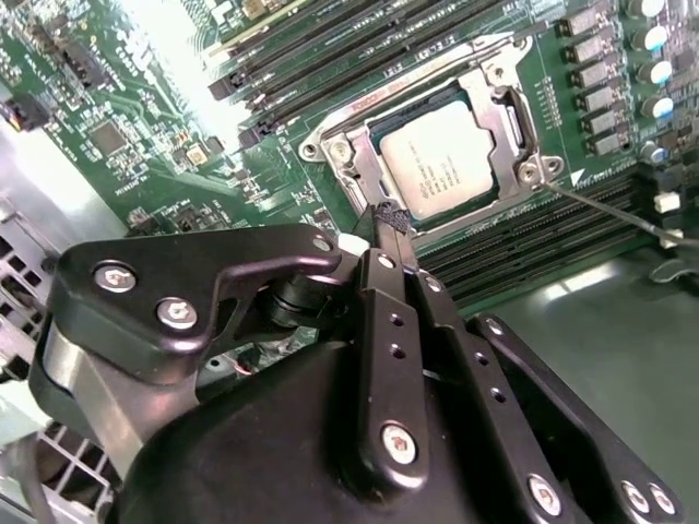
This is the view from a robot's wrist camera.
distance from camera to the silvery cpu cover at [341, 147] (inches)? about 7.2in
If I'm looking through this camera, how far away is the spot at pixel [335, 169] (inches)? about 7.4in
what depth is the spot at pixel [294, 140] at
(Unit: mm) about 186mm
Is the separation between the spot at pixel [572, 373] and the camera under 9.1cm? no
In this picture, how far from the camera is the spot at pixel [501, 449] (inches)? about 2.8in
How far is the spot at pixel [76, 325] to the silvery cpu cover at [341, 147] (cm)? about 13.4cm
